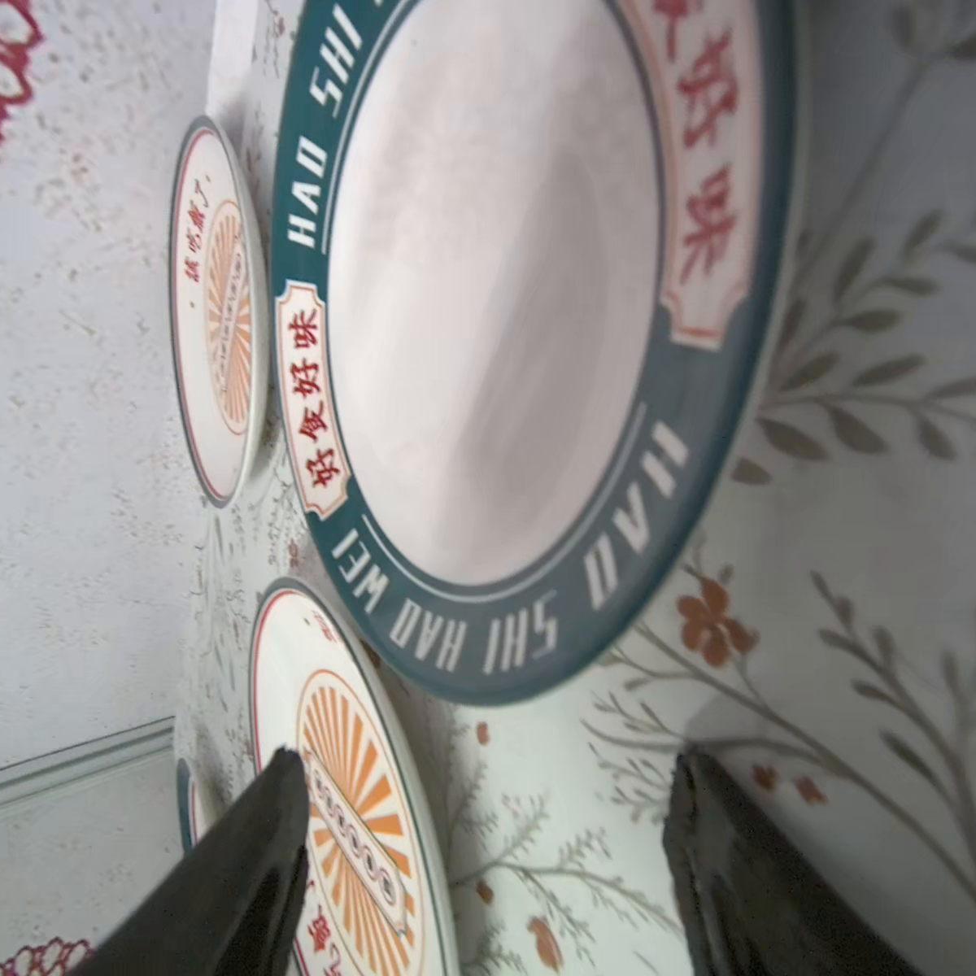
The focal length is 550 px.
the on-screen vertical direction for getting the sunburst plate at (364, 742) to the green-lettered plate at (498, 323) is up
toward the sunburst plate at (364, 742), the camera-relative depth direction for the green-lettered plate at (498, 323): farther
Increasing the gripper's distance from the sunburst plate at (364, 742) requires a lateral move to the right.
